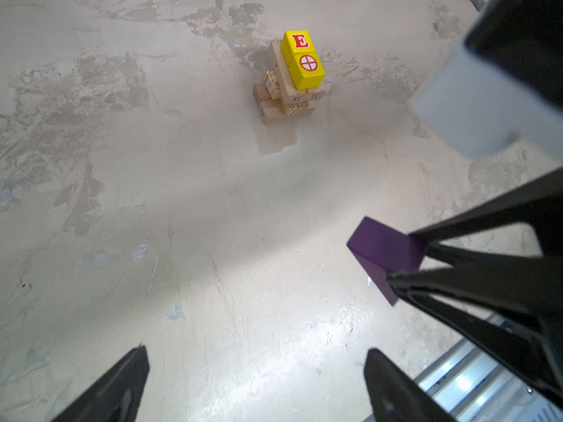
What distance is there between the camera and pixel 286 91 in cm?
26.9

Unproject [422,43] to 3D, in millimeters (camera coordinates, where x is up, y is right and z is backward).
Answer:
(288, 254, -455)

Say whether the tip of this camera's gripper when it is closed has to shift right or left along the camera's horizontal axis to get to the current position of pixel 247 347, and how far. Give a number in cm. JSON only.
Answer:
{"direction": "left", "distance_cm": 2.6}

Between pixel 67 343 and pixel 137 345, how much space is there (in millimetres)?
61

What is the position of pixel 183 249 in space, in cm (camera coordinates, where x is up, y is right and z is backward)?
(-4.0, -10.8, -25.0)

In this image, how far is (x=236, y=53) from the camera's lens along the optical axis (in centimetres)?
33.1

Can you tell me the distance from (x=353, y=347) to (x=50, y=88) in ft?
1.469

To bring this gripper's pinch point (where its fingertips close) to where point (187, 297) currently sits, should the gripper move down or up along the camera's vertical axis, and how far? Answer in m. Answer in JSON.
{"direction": "down", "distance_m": 0.037}

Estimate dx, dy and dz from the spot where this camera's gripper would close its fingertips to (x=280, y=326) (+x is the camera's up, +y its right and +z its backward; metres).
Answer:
(-0.069, 0.009, -0.168)

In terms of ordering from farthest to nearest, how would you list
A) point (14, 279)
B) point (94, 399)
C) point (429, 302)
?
point (14, 279)
point (429, 302)
point (94, 399)

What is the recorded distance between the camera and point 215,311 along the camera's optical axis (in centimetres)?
24.6

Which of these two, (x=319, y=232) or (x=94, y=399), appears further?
(x=319, y=232)

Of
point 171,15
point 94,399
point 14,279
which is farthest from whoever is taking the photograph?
point 171,15

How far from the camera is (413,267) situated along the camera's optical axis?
6.09 inches

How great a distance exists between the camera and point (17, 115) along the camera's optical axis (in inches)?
8.97

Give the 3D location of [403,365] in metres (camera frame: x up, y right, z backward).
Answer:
(-0.166, 0.137, -0.295)

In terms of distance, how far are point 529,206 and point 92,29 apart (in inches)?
17.57

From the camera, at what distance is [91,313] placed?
212 mm

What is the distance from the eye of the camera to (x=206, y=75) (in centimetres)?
30.8

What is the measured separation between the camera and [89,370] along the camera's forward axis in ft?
0.663

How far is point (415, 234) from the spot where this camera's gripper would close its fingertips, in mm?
122

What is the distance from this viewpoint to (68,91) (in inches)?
9.84

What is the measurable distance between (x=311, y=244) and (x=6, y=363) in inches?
12.14

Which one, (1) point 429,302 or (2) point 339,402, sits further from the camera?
(2) point 339,402

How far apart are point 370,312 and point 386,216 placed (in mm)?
120

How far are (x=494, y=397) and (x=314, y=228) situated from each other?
0.284 m

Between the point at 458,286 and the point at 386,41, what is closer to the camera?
the point at 458,286
